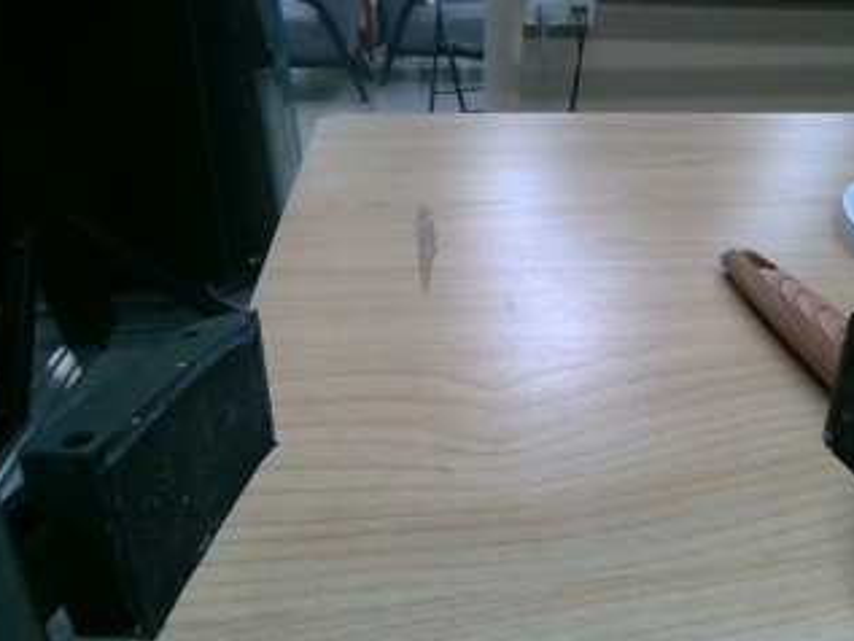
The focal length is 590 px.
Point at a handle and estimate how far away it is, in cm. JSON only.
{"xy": [804, 316], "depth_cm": 21.4}
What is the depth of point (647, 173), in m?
0.380
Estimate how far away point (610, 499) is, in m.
0.161
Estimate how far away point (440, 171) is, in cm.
37.2
